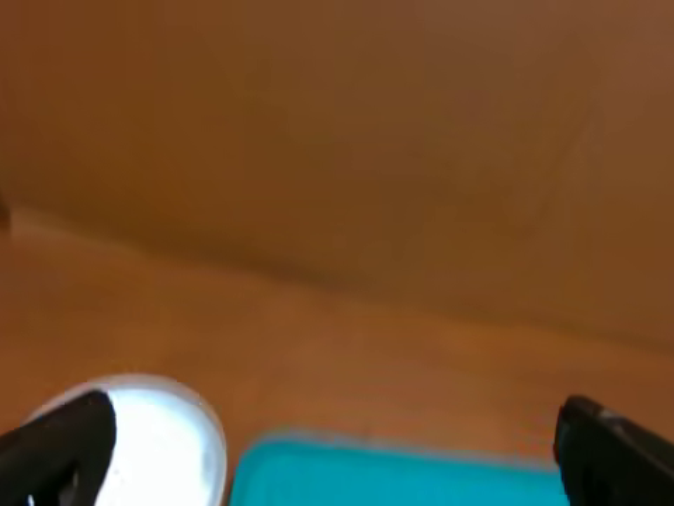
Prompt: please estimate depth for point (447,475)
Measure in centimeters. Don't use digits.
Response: fifty centimetres

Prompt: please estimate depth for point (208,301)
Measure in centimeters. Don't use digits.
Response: sixty-eight centimetres

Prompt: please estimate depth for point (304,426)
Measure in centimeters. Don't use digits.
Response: fifty-three centimetres

